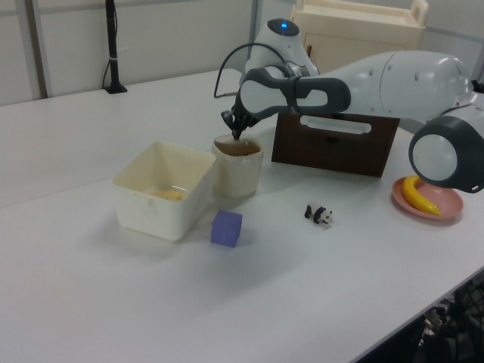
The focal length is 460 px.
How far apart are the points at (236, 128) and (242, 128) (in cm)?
1.7
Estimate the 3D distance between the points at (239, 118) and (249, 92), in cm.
25.0
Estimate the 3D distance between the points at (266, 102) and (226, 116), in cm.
26.1
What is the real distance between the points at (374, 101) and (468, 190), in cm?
20.6
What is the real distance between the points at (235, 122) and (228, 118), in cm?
5.9
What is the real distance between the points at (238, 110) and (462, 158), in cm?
60.1
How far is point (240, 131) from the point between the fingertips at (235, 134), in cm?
2.9
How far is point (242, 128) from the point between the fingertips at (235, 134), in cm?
4.1
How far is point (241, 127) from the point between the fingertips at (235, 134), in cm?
4.2
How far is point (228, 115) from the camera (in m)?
1.126
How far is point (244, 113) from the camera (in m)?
1.130
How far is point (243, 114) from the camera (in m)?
1.130
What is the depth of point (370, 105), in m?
0.765
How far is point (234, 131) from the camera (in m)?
1.199
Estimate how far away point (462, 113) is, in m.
0.654
